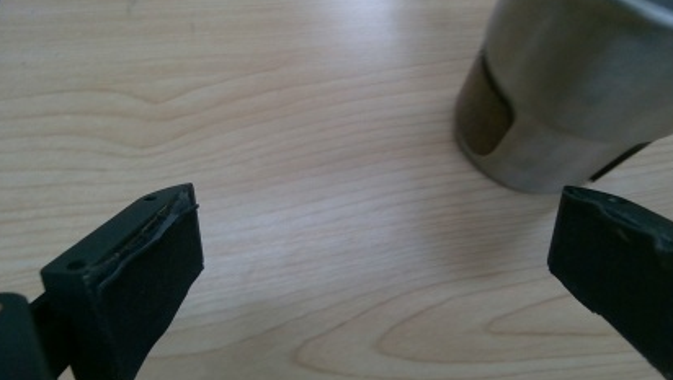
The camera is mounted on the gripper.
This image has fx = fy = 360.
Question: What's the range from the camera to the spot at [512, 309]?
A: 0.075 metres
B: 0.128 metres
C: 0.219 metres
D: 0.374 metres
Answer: B

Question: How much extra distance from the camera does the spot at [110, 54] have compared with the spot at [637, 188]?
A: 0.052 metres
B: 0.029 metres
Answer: B

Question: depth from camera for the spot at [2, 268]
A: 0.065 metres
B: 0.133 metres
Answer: B

